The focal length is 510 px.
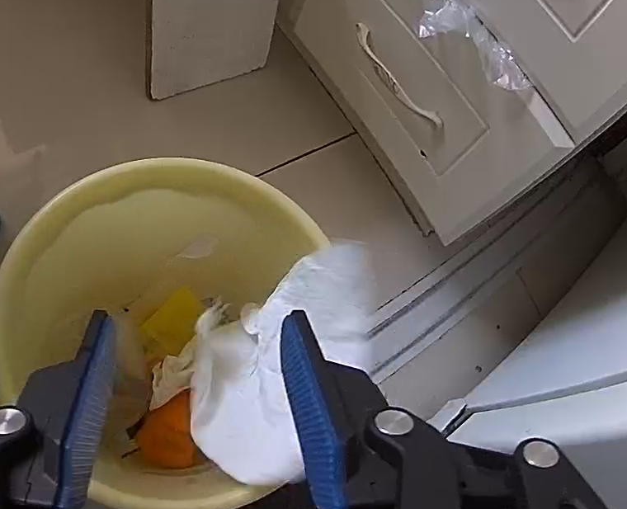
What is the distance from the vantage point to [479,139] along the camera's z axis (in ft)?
1.48

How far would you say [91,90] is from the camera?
57.4cm

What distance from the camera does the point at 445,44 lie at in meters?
0.42

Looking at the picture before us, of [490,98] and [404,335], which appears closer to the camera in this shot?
[490,98]

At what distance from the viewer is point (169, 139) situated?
0.59 meters

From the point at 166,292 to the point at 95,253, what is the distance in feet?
0.34

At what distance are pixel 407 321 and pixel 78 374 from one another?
55.1 cm

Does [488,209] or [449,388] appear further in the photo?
[449,388]

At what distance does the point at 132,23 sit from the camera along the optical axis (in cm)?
62.6

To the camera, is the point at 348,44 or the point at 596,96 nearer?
the point at 596,96

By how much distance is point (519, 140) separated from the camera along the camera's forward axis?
413 mm

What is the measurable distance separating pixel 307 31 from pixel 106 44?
0.28m

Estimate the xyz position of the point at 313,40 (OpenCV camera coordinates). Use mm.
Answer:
(8, -256, 578)

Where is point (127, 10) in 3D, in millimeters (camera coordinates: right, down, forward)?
(-255, -349, 631)

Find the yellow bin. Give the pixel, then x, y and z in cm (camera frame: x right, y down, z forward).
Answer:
(49,237), at (-15.9, -0.8, 27.9)

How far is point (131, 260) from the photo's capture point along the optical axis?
14.38 inches

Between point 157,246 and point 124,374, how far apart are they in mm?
127

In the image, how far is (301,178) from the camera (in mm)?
629
